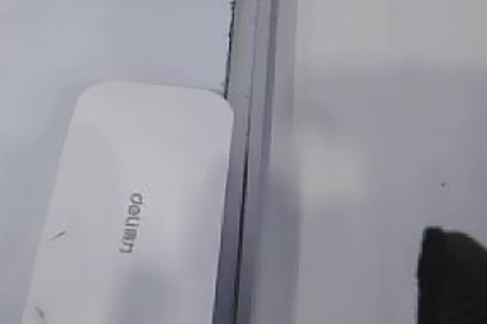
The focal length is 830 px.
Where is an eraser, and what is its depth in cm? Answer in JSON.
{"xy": [126, 255], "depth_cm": 27.7}
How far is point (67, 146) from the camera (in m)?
0.302
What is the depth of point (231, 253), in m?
0.311
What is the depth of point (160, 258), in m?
0.276
